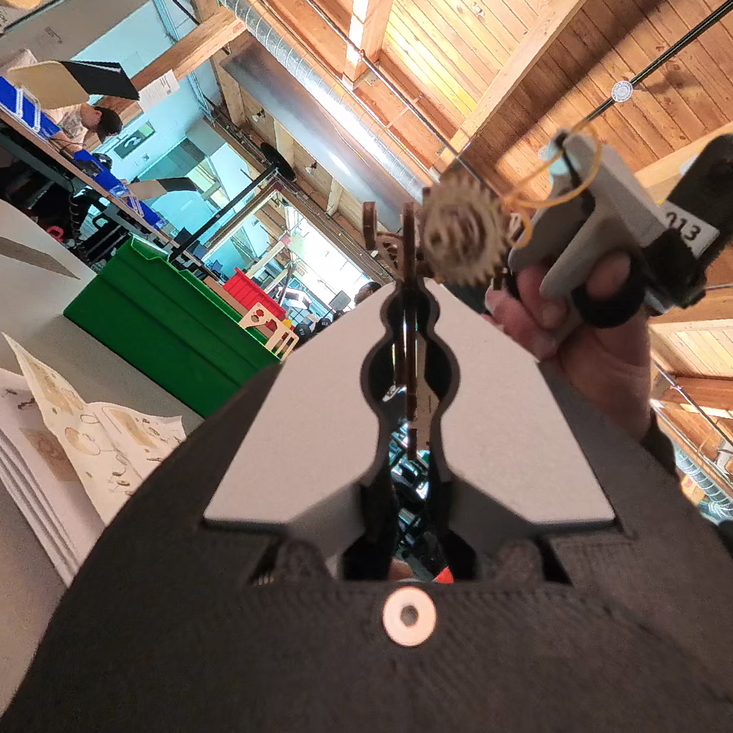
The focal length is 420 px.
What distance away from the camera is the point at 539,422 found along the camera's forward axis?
0.078 metres

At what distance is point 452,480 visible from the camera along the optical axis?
2.77 inches

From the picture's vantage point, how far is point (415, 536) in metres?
3.839

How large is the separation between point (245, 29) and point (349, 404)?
19.028 ft

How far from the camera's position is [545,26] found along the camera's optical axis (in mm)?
2125

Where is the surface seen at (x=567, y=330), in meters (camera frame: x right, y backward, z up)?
(0.114, -0.221, 0.020)

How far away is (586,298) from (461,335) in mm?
127

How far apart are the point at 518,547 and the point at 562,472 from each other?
0.017m

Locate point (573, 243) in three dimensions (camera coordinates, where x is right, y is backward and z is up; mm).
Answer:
(92, -170, 54)

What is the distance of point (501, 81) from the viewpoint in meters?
2.652

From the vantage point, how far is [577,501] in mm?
65

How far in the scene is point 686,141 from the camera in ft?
7.953

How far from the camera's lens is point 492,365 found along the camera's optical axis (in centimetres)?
9.1

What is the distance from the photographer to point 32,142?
7.243ft

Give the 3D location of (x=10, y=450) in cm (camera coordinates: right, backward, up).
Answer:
(-16.2, -22.1, -3.7)

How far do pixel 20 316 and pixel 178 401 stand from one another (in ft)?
0.506

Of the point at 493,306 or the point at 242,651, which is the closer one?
the point at 242,651

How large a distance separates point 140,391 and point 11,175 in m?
3.080

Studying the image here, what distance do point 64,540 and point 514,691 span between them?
0.684 feet
